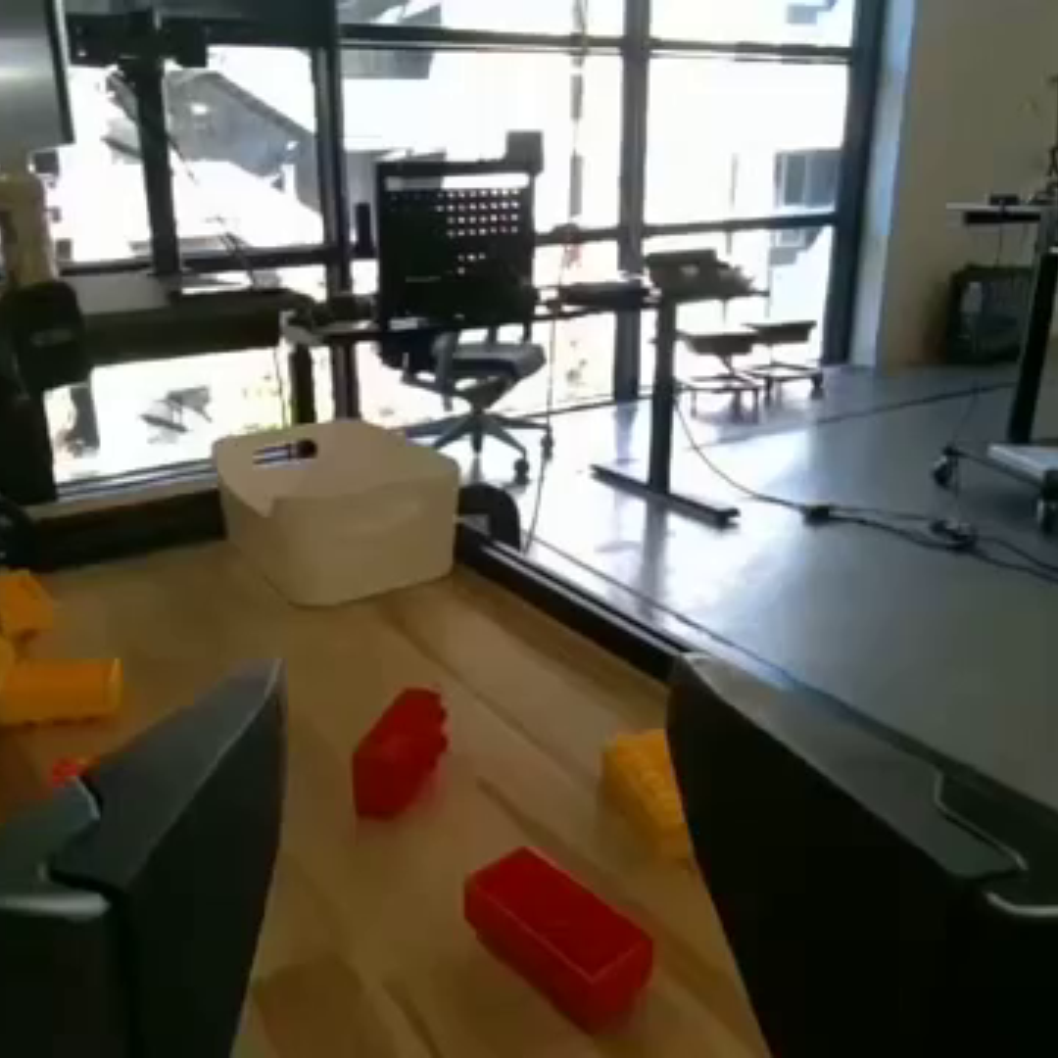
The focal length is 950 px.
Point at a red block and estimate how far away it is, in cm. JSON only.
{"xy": [542, 921], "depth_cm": 33.5}
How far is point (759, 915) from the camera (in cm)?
8.6
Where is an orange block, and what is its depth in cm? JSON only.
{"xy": [51, 692], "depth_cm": 51.3}
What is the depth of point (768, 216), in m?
4.34
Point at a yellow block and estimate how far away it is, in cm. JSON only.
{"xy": [639, 774], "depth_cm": 41.9}
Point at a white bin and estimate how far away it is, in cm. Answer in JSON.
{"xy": [339, 495], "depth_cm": 62.5}
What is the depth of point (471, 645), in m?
0.59
